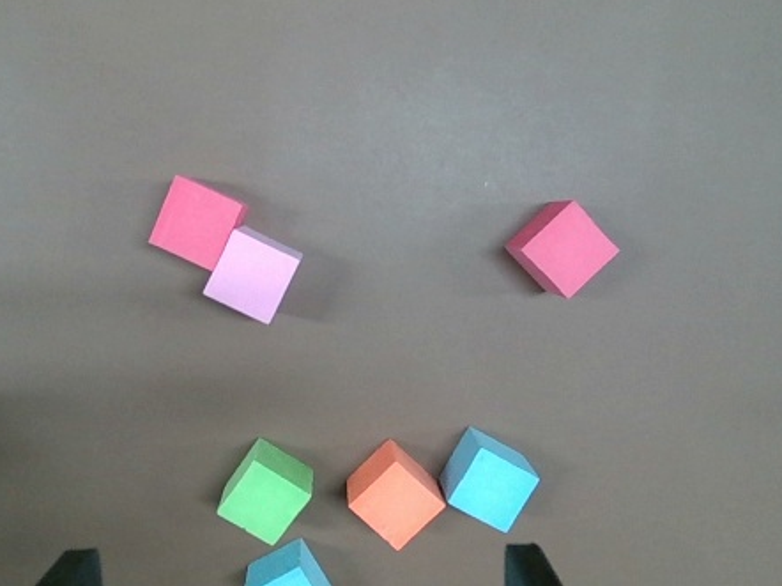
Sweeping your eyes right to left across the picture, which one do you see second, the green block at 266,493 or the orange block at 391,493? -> the green block
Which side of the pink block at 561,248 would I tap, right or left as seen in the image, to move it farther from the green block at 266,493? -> left
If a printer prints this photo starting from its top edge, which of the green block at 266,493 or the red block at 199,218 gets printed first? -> the red block
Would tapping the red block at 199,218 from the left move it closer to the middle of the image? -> yes
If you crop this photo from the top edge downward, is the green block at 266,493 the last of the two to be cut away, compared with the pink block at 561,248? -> yes
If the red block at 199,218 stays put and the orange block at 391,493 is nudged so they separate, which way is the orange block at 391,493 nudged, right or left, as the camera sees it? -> right
